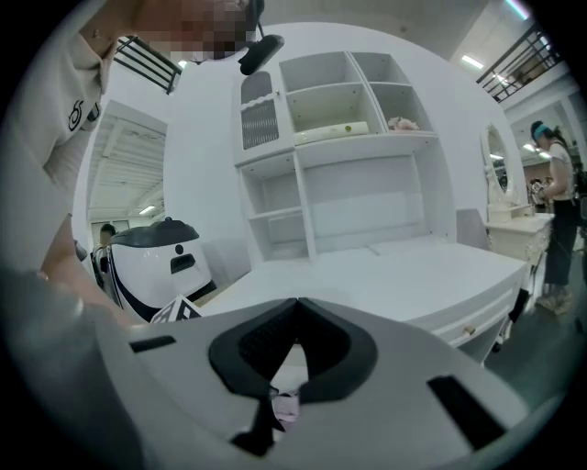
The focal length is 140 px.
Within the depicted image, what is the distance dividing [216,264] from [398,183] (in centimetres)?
137.6

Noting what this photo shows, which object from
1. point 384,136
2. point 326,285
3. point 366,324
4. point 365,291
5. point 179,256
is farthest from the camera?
point 179,256

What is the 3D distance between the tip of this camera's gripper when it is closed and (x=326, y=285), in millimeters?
321

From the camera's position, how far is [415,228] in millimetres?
677

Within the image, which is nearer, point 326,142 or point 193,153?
point 326,142

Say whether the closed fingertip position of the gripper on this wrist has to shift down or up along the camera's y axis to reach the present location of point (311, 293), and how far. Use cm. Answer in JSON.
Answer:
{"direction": "down", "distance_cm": 11.3}

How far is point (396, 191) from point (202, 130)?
5.075ft

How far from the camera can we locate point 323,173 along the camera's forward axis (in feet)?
2.48

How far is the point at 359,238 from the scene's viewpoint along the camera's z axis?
75.6 centimetres

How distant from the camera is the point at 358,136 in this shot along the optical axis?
474mm

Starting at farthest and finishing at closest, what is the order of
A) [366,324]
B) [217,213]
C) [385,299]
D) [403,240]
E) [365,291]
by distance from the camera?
[217,213] > [403,240] > [365,291] > [385,299] > [366,324]

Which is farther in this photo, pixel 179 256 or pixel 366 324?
pixel 179 256

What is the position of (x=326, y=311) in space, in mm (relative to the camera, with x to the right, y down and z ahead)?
(20, 53, 84)

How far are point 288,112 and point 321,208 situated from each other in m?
0.52

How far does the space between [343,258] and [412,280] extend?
1.067ft

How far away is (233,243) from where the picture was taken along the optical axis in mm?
939

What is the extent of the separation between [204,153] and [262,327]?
1.31 metres

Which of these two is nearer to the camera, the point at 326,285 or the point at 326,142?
the point at 326,285

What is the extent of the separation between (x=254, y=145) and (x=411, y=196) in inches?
35.28

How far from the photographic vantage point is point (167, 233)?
1.837 ft

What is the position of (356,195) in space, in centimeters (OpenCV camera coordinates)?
(34.3, -21.3, 73.5)

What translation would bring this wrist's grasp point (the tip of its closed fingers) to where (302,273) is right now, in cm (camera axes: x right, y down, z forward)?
(3.2, 10.2, 41.1)

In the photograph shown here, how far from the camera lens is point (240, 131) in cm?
56.2

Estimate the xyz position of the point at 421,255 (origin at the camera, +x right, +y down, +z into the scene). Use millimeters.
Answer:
(485, 89, 423)

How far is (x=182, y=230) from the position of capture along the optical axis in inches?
26.13

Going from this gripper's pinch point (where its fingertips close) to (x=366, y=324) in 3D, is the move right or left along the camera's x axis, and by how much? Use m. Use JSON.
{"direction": "right", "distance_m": 0.048}

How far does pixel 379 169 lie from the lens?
0.69 m
